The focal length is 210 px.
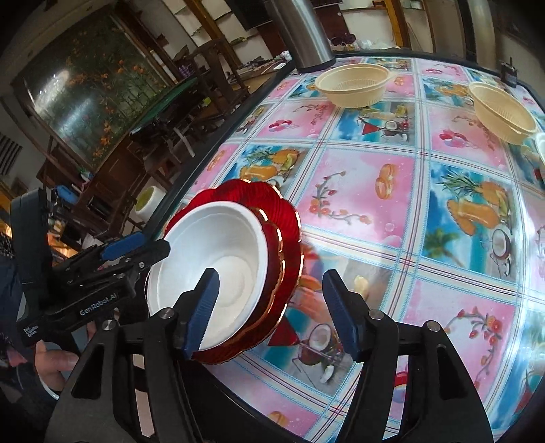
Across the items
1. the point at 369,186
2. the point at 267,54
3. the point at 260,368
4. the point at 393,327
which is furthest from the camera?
the point at 267,54

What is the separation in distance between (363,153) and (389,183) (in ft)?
0.202

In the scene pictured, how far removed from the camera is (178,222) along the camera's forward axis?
22.8cm

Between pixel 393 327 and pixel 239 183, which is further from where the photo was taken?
pixel 239 183

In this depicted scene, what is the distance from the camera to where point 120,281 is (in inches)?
4.51

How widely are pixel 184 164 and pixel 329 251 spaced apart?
226.3 cm

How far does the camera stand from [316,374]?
0.465 feet

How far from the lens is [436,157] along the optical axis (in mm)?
188

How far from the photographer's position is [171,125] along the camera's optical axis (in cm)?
143.7

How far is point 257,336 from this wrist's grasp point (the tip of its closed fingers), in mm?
50

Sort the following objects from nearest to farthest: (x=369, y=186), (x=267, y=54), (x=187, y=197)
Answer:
(x=369, y=186), (x=187, y=197), (x=267, y=54)

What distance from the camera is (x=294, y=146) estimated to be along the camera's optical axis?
12.09 inches

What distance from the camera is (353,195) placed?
0.720ft

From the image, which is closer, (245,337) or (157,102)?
(245,337)

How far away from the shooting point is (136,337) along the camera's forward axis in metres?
0.062

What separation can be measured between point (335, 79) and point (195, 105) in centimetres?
160.5

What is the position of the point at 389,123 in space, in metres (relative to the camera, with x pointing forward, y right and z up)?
(0.248, 0.176, 0.146)

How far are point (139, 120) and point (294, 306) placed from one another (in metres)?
3.230

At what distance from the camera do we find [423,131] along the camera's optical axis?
0.701ft

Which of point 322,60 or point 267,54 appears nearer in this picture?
point 322,60

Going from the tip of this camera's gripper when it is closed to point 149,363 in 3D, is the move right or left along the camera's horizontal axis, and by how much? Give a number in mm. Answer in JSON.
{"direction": "left", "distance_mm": 40}

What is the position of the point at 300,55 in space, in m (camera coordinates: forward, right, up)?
(0.438, 0.085, 0.462)

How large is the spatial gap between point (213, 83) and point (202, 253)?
145.4 cm

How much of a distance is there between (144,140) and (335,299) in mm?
2257

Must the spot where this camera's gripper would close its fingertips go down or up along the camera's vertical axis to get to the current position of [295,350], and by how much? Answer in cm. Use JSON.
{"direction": "down", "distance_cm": 7.7}

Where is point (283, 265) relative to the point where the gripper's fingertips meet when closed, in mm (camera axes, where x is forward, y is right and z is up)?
(32, 10, 3)

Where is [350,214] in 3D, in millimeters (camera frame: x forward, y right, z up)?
(210, 84, 9)
